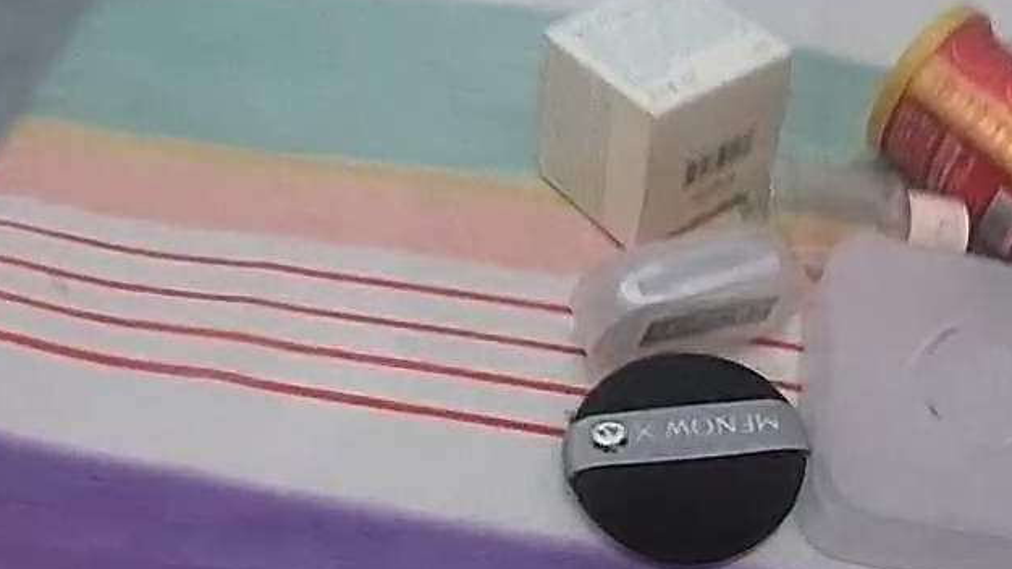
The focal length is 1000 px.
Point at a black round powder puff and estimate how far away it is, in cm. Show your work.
Pixel: (681, 455)
Endpoints: (606, 376), (766, 536)
Size in pixels = √((766 − 606)² + (536 − 376)²) = 226 px
Real size ≈ 5.3 cm
Depth = focal length × real size ÷ size in pixels = 1000 × 5.3 ÷ 226 = 23.5 cm
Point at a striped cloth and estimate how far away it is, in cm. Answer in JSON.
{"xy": [204, 419], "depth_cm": 23.8}
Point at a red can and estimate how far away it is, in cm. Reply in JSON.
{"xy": [977, 126], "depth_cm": 24.3}
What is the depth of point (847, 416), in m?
0.216
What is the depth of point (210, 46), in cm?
31.1
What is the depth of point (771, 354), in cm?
25.2
